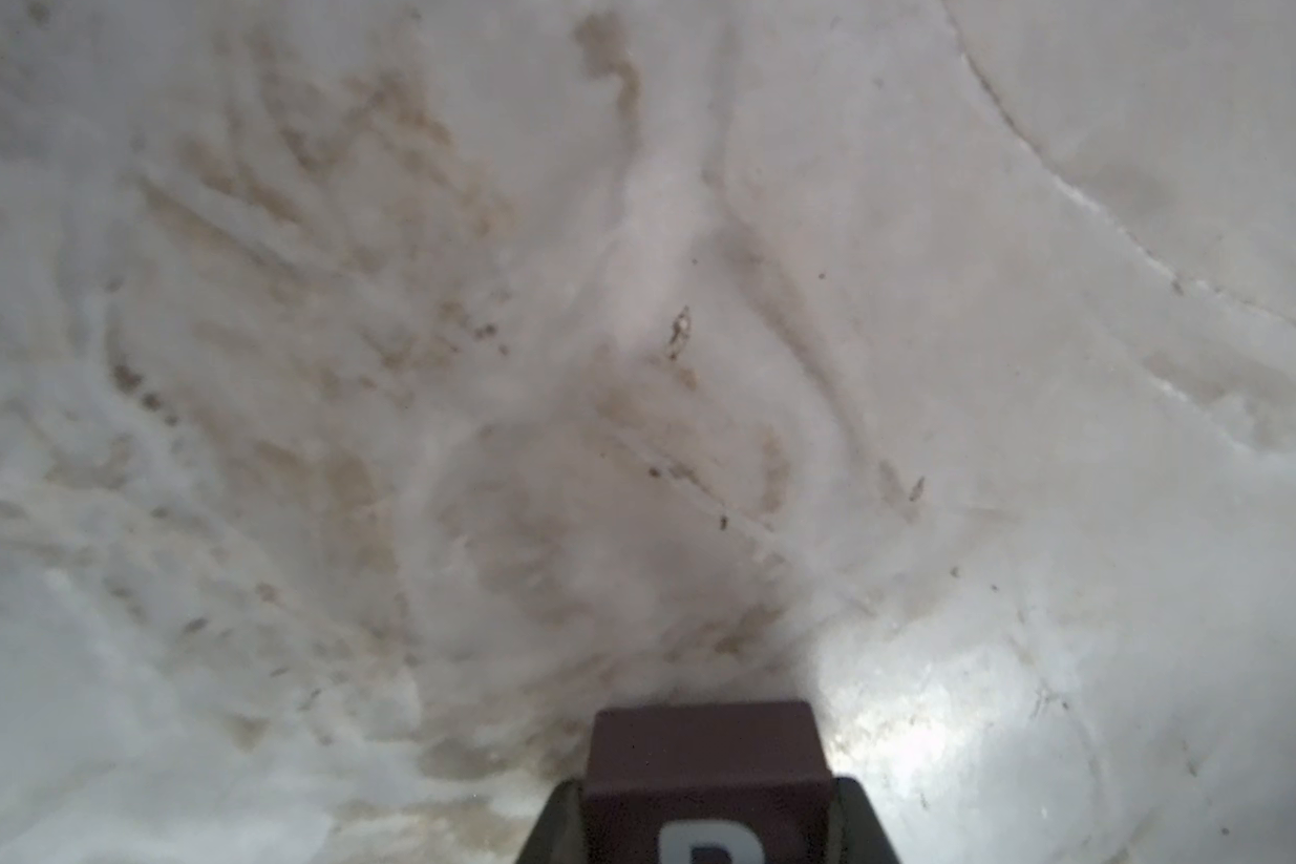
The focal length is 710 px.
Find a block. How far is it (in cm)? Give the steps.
Pixel: (704, 782)
Opposite edges: (588, 845), (826, 832)
Size in pixels = √((826 − 588)² + (845 − 832)²) = 238 px
Physical size ≈ 2.8 cm
Depth = focal length × physical size / size in pixels = 710 × 2.8 / 238 = 8.4 cm
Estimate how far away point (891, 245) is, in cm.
8.8
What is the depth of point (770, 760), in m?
0.087
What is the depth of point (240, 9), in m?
0.077
